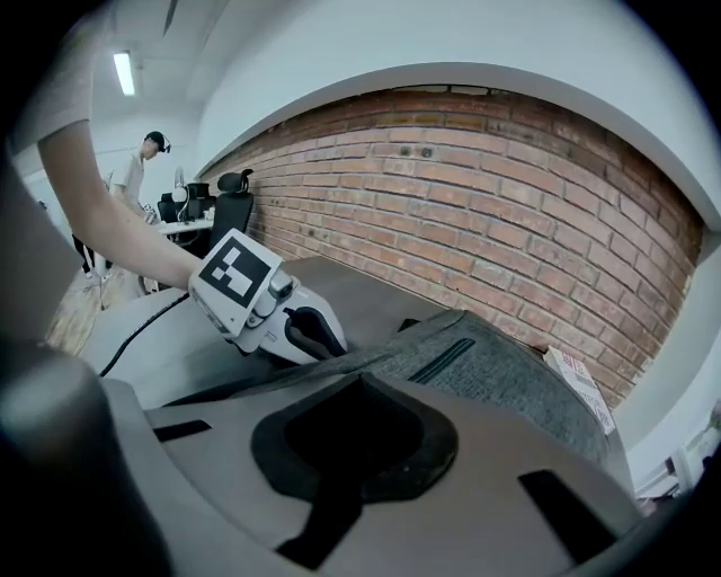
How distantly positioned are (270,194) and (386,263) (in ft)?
2.796

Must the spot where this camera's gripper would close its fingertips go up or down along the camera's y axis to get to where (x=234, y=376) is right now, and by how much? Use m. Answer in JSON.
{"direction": "down", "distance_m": 0.071}

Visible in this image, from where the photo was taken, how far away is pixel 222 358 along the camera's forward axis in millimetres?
215

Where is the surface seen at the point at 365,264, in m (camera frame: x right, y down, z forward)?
(0.013, -0.101, 0.634)

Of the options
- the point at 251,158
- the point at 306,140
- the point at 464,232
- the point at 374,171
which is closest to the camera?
the point at 464,232

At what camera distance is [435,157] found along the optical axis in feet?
1.298

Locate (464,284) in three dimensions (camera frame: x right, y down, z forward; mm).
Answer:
(299, -20, 454)

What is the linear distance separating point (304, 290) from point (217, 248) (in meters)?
0.111

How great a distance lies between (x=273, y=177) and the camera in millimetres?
831

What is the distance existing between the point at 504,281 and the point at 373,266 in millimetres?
420

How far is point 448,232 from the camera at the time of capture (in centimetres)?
44.3

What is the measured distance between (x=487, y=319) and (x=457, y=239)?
0.821 ft

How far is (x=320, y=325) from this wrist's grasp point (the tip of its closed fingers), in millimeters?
116

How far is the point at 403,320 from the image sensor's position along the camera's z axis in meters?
0.401

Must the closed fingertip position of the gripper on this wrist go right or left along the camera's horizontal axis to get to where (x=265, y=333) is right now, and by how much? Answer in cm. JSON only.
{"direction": "left", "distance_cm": 9.5}

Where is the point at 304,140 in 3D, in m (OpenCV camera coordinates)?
(-0.272, -0.718, 0.633)

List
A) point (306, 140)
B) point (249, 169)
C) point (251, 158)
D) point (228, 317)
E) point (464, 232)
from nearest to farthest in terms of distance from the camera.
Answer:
point (228, 317)
point (464, 232)
point (306, 140)
point (249, 169)
point (251, 158)

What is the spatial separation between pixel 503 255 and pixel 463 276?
124mm

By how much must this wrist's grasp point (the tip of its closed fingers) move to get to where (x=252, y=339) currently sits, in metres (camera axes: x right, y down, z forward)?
(-0.104, -0.004, 0.047)

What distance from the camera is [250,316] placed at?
0.502 ft

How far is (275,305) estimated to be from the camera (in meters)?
0.172

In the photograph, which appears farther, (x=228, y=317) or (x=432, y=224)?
(x=432, y=224)

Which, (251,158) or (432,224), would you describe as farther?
(251,158)

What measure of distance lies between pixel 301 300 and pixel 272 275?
0.053 metres

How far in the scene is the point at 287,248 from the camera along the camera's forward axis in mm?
894

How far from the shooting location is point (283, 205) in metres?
0.831

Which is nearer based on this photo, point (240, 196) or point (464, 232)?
point (464, 232)
